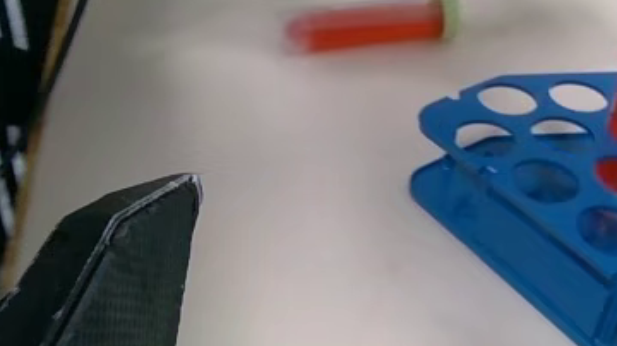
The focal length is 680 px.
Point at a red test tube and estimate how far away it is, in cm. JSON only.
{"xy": [371, 23], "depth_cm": 41.1}
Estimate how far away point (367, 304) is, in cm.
26.8
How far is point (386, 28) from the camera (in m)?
0.416
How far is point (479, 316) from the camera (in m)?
0.265
